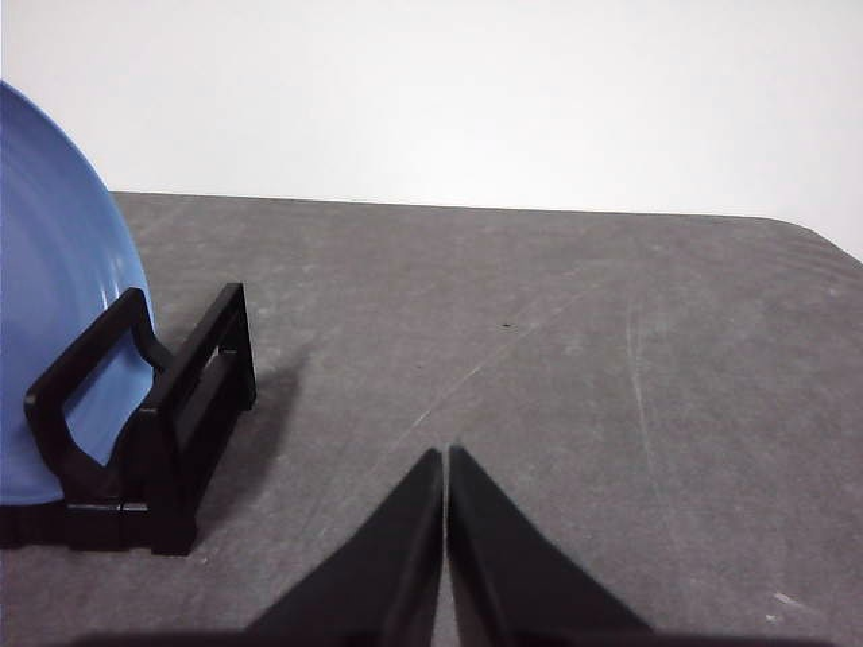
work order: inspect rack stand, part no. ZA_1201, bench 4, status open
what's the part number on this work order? the part number is ZA_1201.
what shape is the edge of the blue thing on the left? its edge is curved, like part of a circle.
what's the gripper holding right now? nothing, it's empty
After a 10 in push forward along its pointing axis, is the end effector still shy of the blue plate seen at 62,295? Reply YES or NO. NO
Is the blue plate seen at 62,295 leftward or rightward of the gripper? left
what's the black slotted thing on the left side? a dish rack
